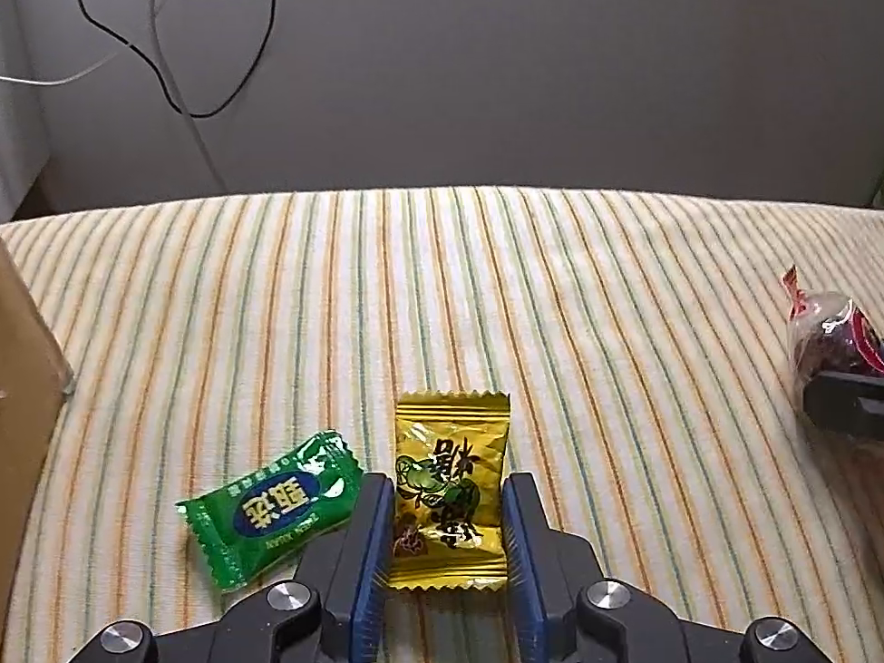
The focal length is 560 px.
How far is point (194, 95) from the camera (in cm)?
46.0
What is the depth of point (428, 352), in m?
0.168
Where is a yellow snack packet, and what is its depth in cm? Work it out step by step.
Position in the image: (451, 438)
Edges: (447, 588), (451, 393)
Apparent span = √((451 - 447)² + (588 - 393)²) = 195 px
Actual span ≈ 4.4 cm
Distance from the camera = focal length · actual span / apparent span = 560 · 4.4 / 195 = 12.6 cm
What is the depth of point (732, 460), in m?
0.152
